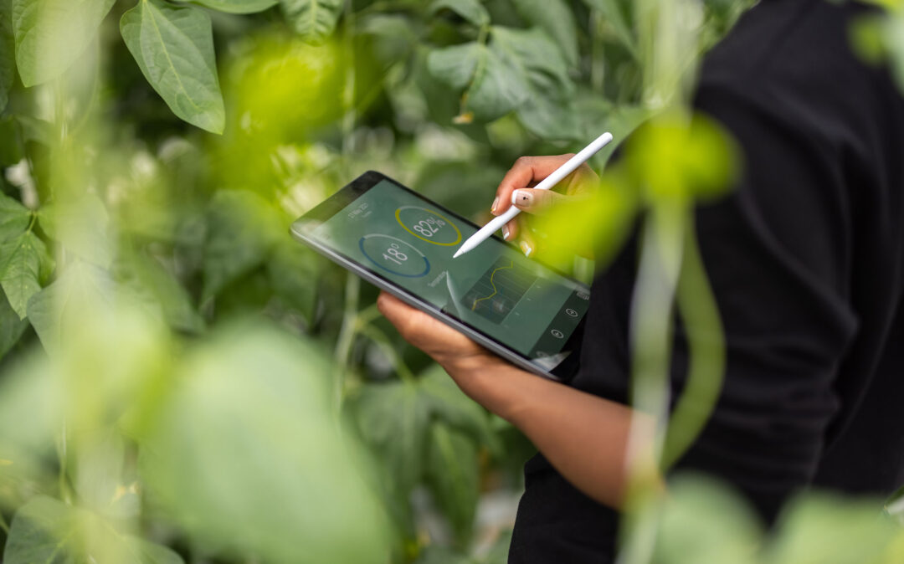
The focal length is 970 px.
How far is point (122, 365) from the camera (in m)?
0.373
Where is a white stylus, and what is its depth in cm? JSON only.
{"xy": [541, 187], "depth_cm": 69.9}
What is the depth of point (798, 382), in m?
0.520
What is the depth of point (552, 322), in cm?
73.8
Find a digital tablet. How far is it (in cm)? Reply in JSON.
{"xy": [445, 282], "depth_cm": 74.6}
